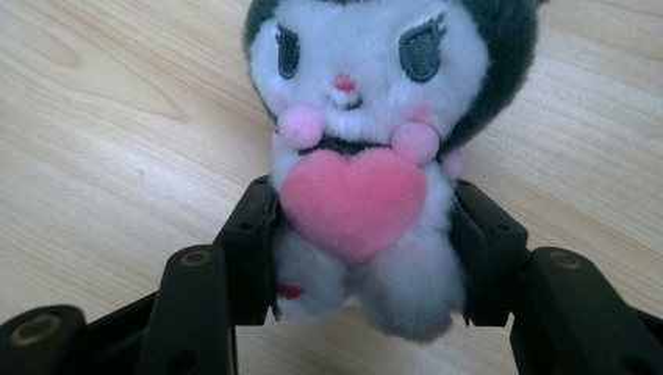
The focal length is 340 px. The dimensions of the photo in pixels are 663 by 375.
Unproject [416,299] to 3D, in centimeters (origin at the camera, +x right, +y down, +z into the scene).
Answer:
(1.7, 2.2, 6.7)

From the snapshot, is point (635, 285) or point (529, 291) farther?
point (635, 285)

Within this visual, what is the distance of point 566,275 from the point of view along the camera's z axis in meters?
0.06

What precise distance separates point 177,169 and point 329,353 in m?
0.10

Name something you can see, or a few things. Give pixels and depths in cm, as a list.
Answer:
- big pink heart (354, 200): 6.5 cm

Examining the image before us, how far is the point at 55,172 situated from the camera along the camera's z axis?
0.14m

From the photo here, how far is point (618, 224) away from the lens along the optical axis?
0.13m

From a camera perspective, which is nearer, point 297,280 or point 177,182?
point 297,280

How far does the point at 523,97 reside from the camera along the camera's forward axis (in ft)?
0.42

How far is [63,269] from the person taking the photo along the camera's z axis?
0.14 meters

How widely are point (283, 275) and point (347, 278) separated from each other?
0.047 ft

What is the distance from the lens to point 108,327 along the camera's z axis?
63mm

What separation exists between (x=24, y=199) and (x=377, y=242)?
0.15 m

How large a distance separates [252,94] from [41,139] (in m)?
0.09

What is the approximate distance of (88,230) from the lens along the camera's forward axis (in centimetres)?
13.9

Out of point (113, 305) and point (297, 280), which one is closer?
point (297, 280)

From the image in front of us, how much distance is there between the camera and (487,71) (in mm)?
62

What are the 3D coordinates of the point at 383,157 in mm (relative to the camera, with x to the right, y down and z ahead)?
(10, -6, 67)
